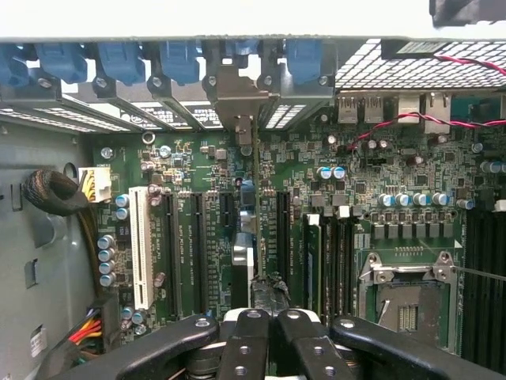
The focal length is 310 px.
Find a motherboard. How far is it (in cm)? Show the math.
Location: (357, 229)
Edges: (98, 219), (465, 230)
Size in the image = sqrt((465 - 98)**2 + (230 - 219)**2) = 367 px
True size ~ 27.3 cm
Depth = focal length * true size / size in the image = 310 * 27.3 / 367 = 23.1 cm
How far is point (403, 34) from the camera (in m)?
0.075
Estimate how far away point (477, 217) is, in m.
0.231
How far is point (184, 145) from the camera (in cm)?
22.3
